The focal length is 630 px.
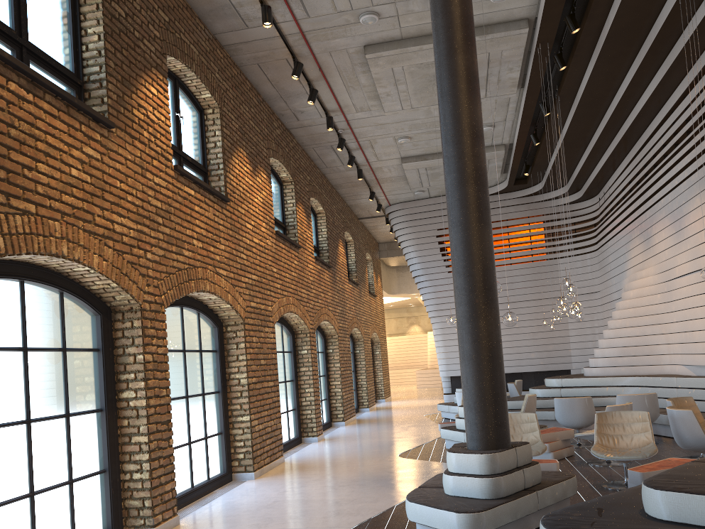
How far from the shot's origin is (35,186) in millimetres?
4748

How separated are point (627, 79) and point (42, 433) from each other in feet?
31.9

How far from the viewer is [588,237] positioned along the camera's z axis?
16.6 metres

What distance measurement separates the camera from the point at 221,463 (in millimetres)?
8363

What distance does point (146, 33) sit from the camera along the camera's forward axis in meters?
6.91

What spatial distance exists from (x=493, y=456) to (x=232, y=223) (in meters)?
5.22

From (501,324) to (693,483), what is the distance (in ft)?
47.8

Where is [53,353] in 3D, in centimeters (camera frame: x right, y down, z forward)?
(-253, 75, 522)

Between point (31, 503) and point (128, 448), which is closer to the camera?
point (31, 503)

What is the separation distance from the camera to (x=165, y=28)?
24.3 feet

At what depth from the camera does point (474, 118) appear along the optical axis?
5.57 metres

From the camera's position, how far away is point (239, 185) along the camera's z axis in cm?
934

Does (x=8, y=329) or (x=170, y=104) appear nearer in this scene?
(x=8, y=329)

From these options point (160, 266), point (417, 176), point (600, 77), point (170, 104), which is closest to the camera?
point (160, 266)

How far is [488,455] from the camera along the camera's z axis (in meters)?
4.95

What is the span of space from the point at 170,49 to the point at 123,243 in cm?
277

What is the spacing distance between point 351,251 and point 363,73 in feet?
29.9

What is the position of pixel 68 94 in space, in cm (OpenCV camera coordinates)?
(-230, -137, 524)

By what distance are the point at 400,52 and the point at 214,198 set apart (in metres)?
3.61

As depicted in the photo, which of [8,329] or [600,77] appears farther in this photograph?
[600,77]

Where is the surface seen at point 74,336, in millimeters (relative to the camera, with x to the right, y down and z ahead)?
(-2481, 647, 5545)

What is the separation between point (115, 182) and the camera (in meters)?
5.87

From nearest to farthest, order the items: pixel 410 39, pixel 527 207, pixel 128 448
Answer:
pixel 128 448 < pixel 410 39 < pixel 527 207
